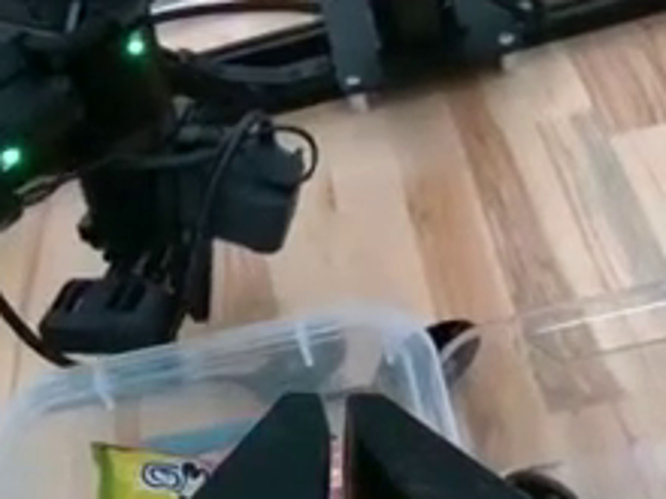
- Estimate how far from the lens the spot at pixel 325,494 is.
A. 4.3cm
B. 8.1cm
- B
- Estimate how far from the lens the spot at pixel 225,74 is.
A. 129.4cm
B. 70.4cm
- B
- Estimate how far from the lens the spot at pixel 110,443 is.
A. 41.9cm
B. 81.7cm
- A
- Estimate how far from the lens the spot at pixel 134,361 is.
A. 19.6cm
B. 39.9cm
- B
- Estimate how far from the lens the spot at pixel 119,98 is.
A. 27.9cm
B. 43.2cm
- B
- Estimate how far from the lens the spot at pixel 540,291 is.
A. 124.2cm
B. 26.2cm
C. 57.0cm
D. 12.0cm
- C
